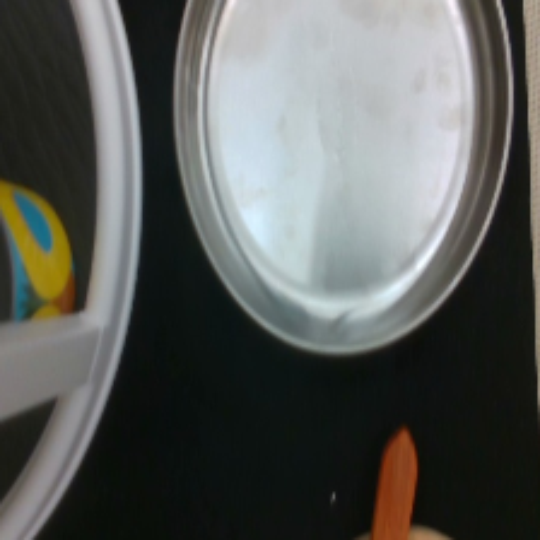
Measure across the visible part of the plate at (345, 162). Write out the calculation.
Actual size ≈ 15.8 cm
Opposite edges: (182, 178), (502, 178)
Size in the image = 502 - 182 = 320 px
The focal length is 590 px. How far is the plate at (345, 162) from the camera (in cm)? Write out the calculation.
Distance from the camera = focal length * actual size / size in the image = 590 * 15.8 / 320 = 29.1 cm
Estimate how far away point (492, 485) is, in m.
0.297
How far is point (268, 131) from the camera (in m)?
0.304
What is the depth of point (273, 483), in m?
0.304
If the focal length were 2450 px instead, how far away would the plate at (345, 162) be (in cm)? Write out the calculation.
Distance from the camera = focal length * actual size / size in the image = 2450 * 15.8 / 320 = 121.0 cm
